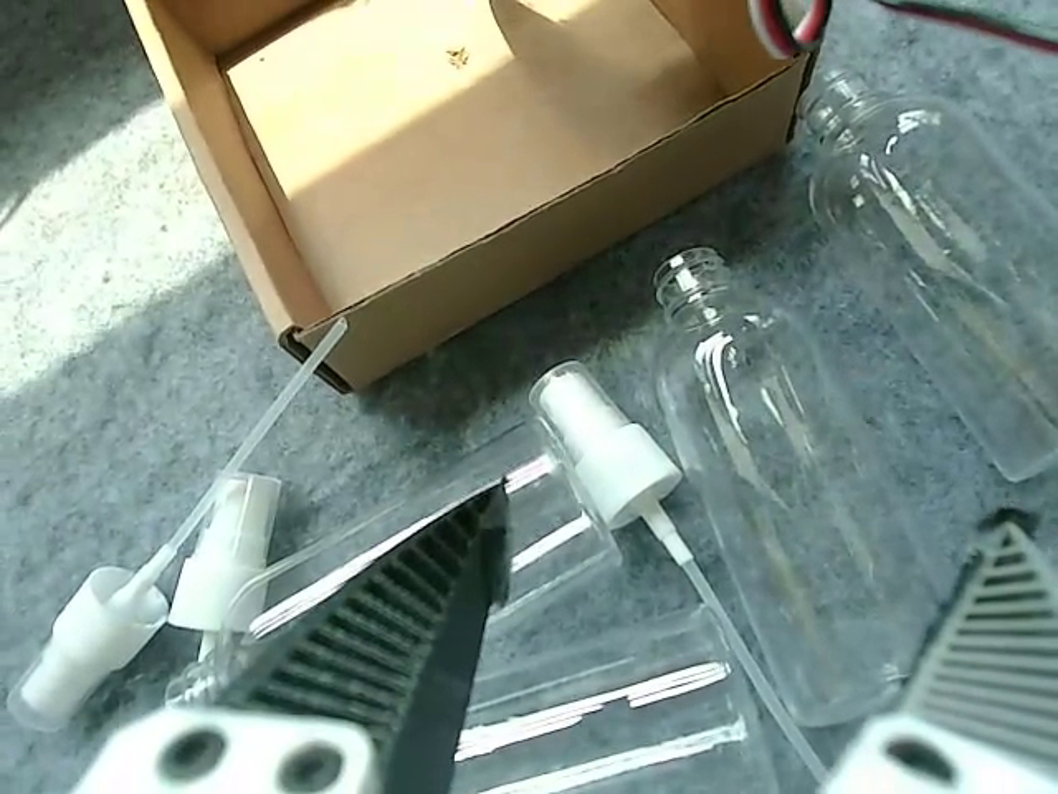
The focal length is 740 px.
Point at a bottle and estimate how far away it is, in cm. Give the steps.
Location: (946, 232)
Edges: (883, 309), (1036, 193)
Span in the image = sqrt((1036 - 883)^2 + (309 - 193)^2) = 192 px
Actual span: about 5.3 cm
Depth = focal length * actual span / span in the image = 740 * 5.3 / 192 = 20.4 cm
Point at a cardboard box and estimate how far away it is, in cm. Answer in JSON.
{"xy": [409, 161], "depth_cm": 24.3}
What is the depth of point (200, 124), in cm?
21.2
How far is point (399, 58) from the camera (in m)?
0.257
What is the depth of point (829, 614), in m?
0.179
